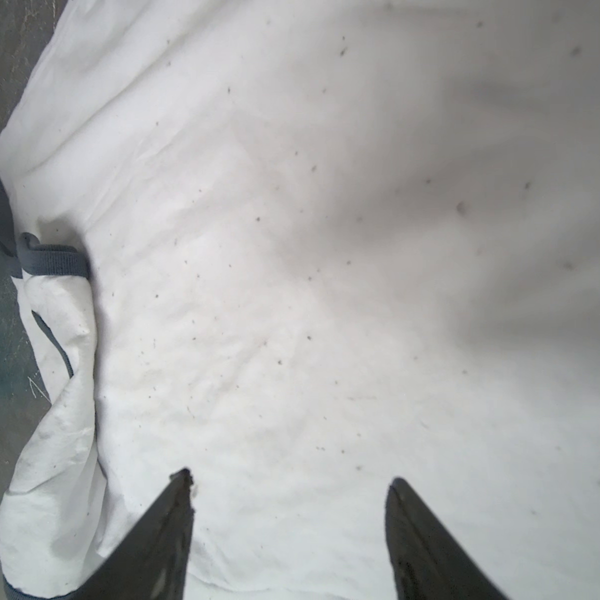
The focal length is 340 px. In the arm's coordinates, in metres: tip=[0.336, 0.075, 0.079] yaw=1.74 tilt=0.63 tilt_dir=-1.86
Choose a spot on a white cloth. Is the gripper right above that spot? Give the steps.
White cloth: pixel (428, 223)
Where the gripper would land: (381, 395)
Gap right in the picture ≈ 0.015 m
Gap up in the picture ≈ 0.070 m
Picture right, in the arm's axes = (cos(yaw), sin(yaw)) = (cos(1.74), sin(1.74)) = (-0.168, 0.986)
Picture up, in the arm's axes = (-sin(yaw), cos(yaw)) = (-0.986, -0.168)
Move = gap right × picture right + gap up × picture up = 0.015 × (-0.168, 0.986) + 0.070 × (-0.986, -0.168) = (-0.072, 0.003) m
New position = tip + move = (0.336, 0.075) + (-0.072, 0.003) = (0.264, 0.078) m
Distance to move = √((-0.072)² + 0.003²) = 0.072 m
Lined up (within 0.02 m)? 0.072 ≥ 0.02, so no
